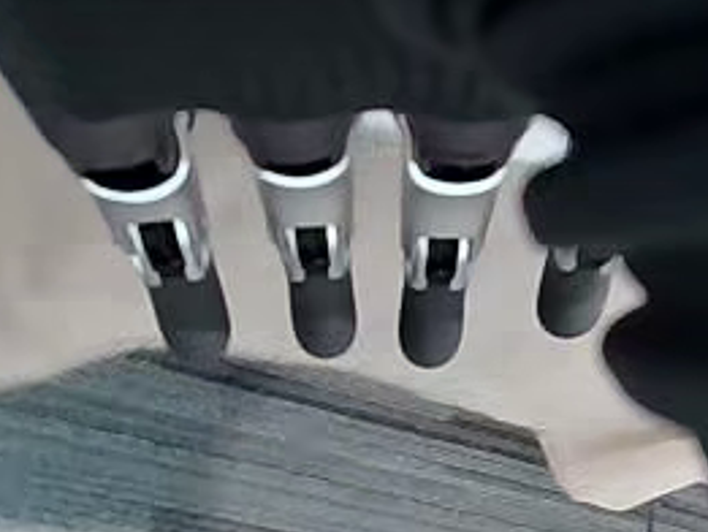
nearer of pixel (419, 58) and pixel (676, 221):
Pixel (676, 221).
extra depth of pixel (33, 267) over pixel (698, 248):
16.6 cm.
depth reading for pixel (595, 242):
7.2 cm.
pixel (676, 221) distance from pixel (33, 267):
20.2 cm.
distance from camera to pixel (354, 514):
57.6 cm.
